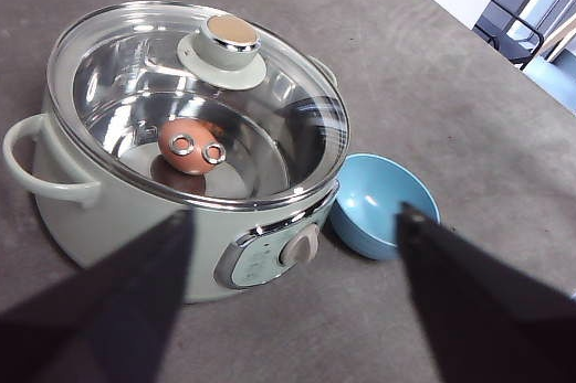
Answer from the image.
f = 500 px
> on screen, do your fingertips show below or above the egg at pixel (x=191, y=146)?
Below
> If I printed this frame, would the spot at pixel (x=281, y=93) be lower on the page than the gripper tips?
No
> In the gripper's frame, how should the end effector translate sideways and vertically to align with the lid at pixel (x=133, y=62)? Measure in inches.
Left 5.7 in and down 1.5 in
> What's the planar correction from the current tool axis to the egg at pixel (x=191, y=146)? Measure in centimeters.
Left 9.0 cm and down 10.0 cm
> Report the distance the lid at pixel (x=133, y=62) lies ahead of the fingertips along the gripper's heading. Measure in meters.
Roughly 0.322 m
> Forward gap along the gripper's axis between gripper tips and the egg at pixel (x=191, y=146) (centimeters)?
Roughly 27.8 cm
